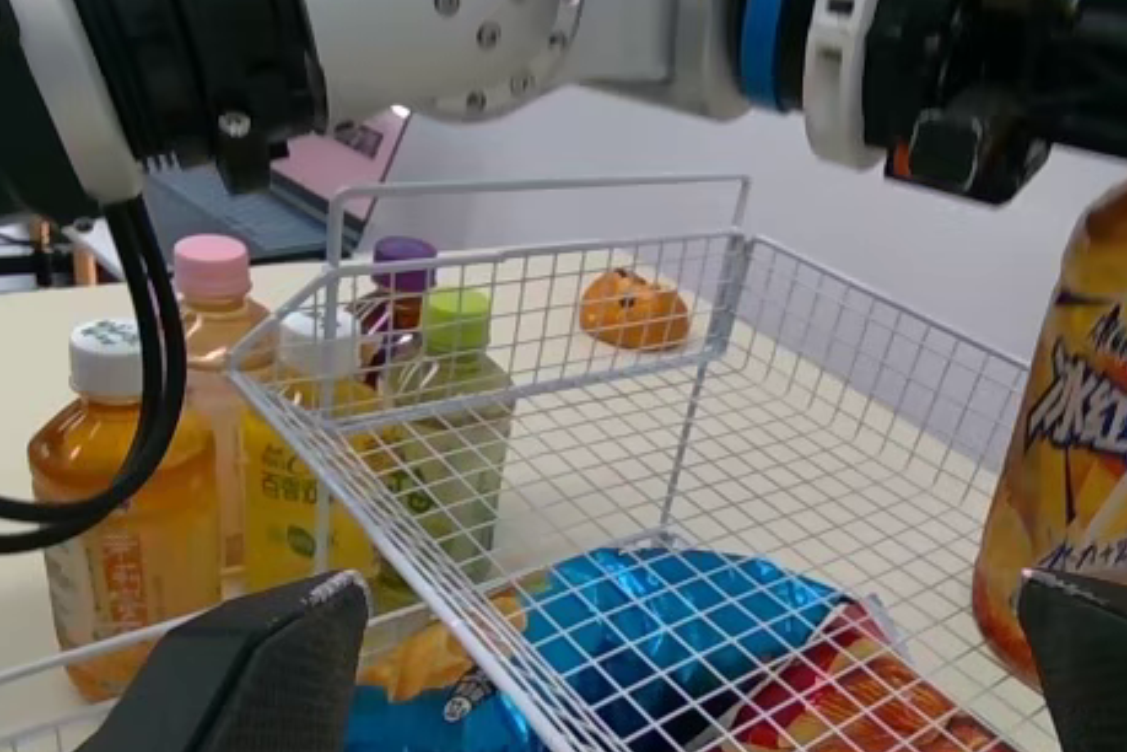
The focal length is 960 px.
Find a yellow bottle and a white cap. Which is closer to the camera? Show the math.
Yellow bottle: pixel (271, 534), depth: about 38.9 cm
White cap: pixel (104, 347), depth: about 31.7 cm
Comparison: 31.7 < 38.9
Closer to the camera: white cap
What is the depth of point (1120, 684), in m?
0.08
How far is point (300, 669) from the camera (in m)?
0.08
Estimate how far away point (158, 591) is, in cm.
36.1
